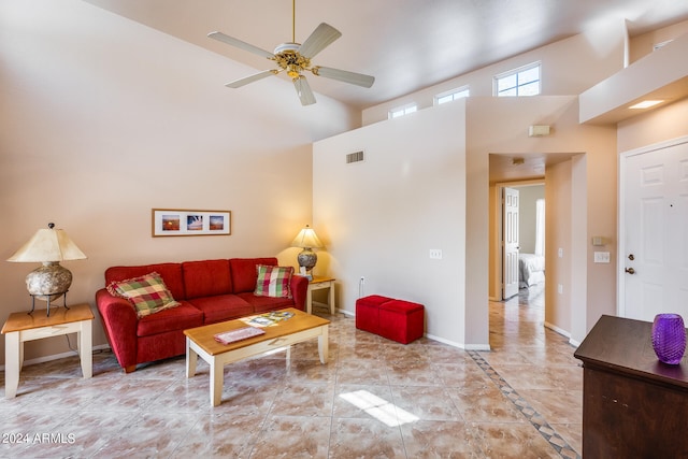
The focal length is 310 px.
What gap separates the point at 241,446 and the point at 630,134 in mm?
4484

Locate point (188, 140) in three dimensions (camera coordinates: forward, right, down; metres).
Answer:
(4.07, -2.04, -1.17)

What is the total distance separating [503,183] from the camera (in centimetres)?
543

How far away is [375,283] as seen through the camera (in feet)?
14.9

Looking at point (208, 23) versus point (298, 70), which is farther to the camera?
point (208, 23)

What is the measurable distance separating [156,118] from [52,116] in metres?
0.95

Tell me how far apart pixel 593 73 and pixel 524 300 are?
145 inches

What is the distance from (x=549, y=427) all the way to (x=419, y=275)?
6.71ft

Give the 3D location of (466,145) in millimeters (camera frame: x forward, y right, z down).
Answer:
(3516, 1381, -949)

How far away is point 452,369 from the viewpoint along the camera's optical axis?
3025 millimetres

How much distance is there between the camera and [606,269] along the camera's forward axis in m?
3.41

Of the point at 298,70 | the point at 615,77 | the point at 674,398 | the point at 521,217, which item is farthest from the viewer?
the point at 521,217

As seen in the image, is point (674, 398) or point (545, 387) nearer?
point (674, 398)

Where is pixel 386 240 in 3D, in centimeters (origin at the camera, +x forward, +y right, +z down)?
(436, 60, 15)

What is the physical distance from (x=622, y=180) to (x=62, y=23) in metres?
6.05

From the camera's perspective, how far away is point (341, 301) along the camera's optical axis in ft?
16.6

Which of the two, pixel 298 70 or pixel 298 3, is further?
pixel 298 3

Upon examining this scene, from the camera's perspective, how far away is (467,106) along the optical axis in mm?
3498

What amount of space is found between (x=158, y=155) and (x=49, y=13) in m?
1.59

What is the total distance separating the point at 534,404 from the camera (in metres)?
2.41

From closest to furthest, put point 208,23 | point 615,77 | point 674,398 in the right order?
point 674,398
point 615,77
point 208,23

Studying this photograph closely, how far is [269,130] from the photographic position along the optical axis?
4.89 m

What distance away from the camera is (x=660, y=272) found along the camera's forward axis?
2957mm
